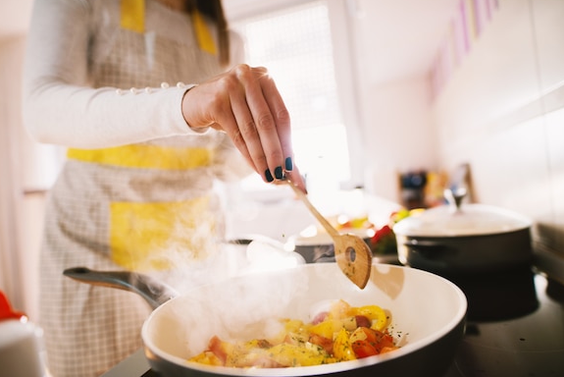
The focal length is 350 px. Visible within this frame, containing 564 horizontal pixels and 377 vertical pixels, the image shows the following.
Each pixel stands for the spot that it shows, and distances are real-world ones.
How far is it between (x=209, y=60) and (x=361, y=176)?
1636 mm

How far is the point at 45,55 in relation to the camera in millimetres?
744

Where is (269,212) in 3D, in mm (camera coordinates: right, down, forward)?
(-89, 170, 2481)

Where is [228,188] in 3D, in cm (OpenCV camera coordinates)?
(-42, 0, 273)

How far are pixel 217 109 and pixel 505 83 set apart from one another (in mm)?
1082

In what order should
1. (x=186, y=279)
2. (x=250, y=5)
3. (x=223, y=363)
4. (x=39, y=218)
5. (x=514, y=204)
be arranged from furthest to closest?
(x=39, y=218) → (x=250, y=5) → (x=514, y=204) → (x=186, y=279) → (x=223, y=363)

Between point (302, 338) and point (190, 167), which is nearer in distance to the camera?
point (302, 338)

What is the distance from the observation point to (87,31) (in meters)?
0.87

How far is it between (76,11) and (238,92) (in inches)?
23.6

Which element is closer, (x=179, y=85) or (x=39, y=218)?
(x=179, y=85)

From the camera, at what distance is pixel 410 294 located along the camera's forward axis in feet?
1.79

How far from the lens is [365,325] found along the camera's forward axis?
53 centimetres

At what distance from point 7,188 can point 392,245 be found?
3524 mm

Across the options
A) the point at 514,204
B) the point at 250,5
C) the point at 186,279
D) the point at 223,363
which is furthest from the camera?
the point at 250,5

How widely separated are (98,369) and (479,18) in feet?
6.09

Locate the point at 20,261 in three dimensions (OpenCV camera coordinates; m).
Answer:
(-2.37, 0.66, 3.21)

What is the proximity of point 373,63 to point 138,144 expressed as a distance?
281cm

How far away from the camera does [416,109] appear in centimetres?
393

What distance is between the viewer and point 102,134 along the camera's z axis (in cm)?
62

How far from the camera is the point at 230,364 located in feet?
1.47

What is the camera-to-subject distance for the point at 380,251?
1166 millimetres

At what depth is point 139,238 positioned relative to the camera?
3.07ft
